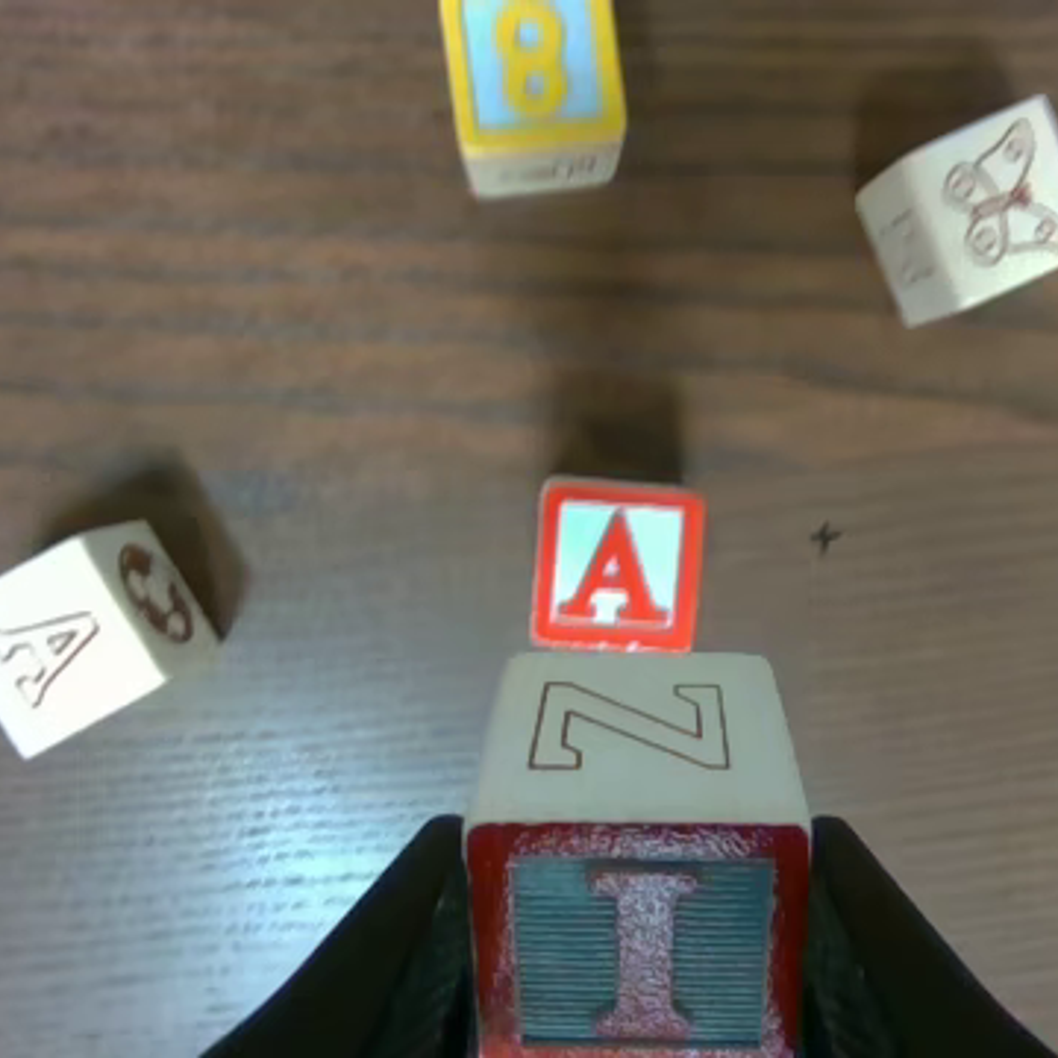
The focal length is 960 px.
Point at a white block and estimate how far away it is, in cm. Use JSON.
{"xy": [636, 736], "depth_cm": 9.3}
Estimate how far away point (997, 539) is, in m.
0.212
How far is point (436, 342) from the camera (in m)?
0.198
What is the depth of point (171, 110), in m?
0.189
